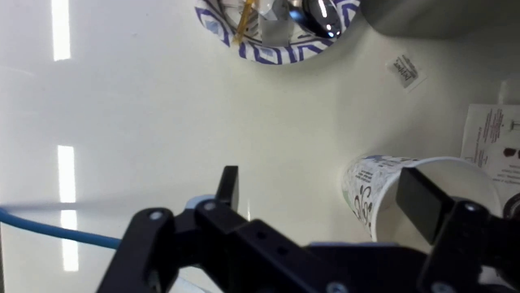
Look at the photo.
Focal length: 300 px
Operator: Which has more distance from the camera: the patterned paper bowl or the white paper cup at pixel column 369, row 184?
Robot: the patterned paper bowl
